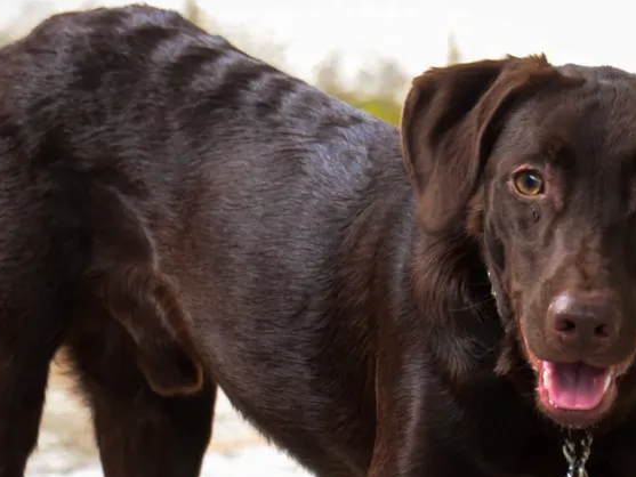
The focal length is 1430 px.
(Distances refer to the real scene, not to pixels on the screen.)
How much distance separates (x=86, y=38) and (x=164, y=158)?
31 cm

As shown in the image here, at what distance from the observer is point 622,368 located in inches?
70.8

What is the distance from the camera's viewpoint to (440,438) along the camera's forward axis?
1.92 m

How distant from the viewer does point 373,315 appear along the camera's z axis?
2.14 m

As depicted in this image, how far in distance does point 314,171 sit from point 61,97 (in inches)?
20.1

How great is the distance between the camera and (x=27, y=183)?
8.15ft

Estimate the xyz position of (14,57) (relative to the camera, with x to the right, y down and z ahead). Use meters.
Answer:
(-0.55, -0.33, 2.61)

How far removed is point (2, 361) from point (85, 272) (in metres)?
0.21

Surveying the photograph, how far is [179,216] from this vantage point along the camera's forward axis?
241 cm

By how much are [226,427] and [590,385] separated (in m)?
2.96

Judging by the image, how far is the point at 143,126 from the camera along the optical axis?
8.11 feet

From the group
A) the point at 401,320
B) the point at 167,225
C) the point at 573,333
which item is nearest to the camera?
the point at 573,333

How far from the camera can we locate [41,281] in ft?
8.09

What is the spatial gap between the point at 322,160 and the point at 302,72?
480cm

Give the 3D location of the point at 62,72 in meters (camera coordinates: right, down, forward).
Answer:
(-0.45, -0.29, 2.56)

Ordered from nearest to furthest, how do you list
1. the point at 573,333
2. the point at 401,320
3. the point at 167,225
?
the point at 573,333 → the point at 401,320 → the point at 167,225

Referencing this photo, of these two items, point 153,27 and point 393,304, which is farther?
point 153,27

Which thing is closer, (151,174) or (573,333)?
(573,333)

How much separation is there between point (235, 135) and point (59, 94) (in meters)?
0.35

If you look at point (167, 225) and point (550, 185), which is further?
point (167, 225)

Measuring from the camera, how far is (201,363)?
253cm

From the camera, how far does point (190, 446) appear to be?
9.04 ft

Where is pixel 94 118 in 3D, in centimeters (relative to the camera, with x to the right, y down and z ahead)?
(-39, -21, 250)
